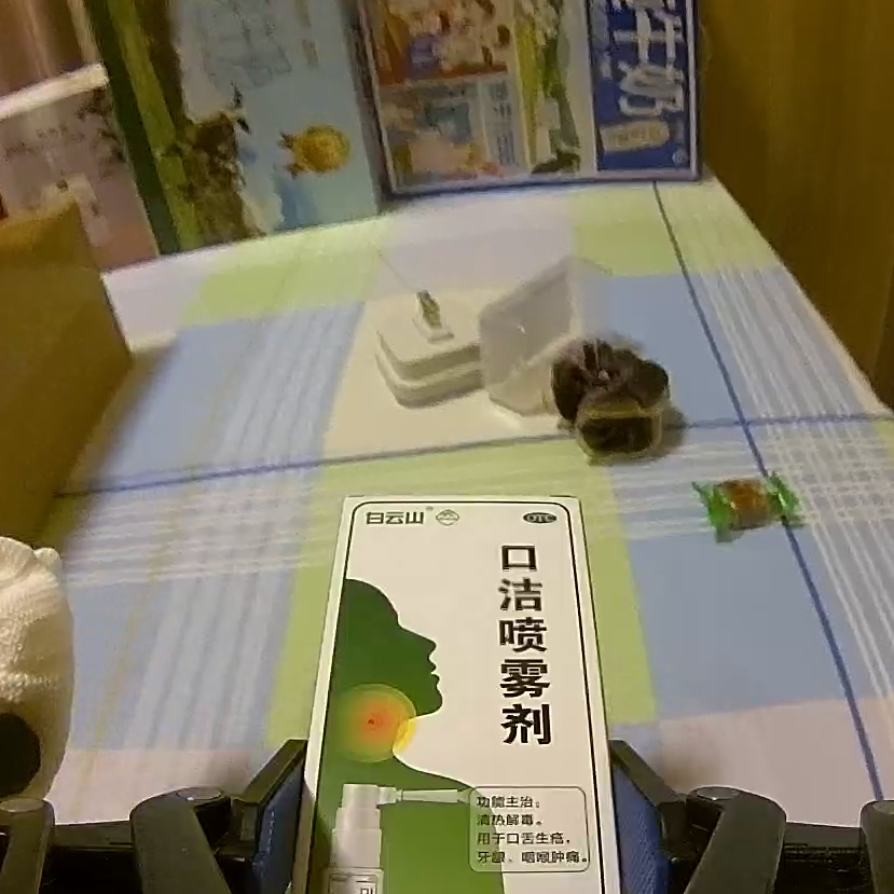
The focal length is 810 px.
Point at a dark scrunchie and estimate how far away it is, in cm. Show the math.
Pixel: (615, 396)
Opposite edges: (554, 399), (670, 399)
Apparent size = 670 - 554 = 116 px
Physical size ≈ 5.7 cm
Depth = focal length × physical size / apparent size = 810 × 5.7 / 116 = 39.8 cm
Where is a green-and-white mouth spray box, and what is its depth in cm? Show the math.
Pixel: (464, 714)
Opposite edges: (310, 739), (606, 739)
Apparent size = 606 - 310 = 296 px
Physical size ≈ 4.9 cm
Depth = focal length × physical size / apparent size = 810 × 4.9 / 296 = 13.4 cm
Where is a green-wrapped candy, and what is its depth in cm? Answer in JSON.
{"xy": [746, 504], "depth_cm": 34.9}
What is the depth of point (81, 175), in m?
0.600
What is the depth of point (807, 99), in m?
0.666
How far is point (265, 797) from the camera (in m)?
0.110
